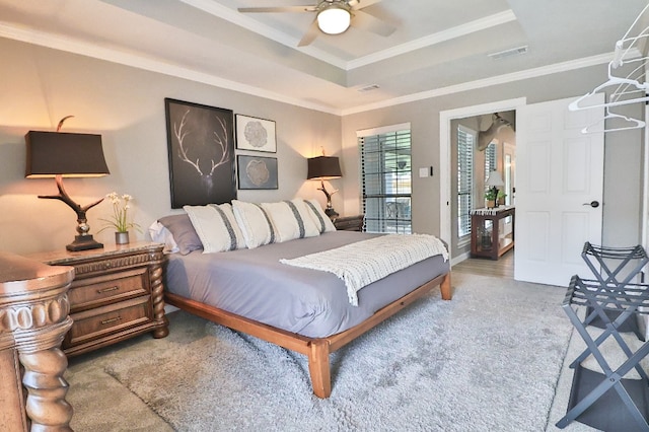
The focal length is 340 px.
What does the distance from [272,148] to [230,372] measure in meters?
2.80

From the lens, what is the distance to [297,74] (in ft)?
11.8

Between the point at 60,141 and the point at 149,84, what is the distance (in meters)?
1.06

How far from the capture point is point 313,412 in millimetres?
1749

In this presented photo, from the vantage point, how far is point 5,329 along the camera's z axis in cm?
66

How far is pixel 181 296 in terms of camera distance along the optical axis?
2809 millimetres

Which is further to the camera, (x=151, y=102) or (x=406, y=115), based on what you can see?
(x=406, y=115)

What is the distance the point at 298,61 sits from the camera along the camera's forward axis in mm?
3492

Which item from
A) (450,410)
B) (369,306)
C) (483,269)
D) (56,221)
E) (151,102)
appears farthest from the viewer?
(483,269)

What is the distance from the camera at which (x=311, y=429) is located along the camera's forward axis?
1622 mm

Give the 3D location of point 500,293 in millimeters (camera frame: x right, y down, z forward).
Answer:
(1801, 794, 3521)

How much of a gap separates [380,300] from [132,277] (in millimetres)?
1819

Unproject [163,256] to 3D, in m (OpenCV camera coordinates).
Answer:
(-1.32, 0.33, 2.83)

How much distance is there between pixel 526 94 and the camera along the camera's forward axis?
149 inches

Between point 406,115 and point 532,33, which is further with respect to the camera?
point 406,115

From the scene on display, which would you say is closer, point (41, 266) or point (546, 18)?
point (41, 266)

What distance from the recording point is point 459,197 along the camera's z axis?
211 inches

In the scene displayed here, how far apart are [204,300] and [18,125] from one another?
1.82 meters

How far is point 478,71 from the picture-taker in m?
3.70

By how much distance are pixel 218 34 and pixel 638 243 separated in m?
4.26

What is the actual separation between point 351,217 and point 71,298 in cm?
332

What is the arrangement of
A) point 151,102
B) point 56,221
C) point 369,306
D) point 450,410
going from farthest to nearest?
1. point 151,102
2. point 56,221
3. point 369,306
4. point 450,410

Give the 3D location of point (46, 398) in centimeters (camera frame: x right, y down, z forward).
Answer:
(-58, 38, 71)
